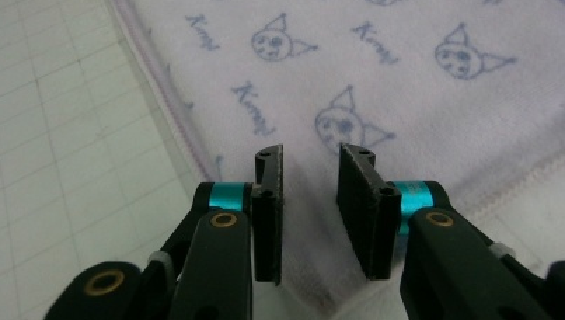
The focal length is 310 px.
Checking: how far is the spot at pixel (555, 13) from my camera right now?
roughly 0.13 meters

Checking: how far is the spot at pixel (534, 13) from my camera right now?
roughly 0.14 meters

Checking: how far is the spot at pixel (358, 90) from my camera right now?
roughly 0.13 meters

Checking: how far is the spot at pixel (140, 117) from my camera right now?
roughly 0.14 meters

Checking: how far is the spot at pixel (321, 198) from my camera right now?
roughly 0.10 meters

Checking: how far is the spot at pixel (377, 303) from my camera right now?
roughly 0.10 meters

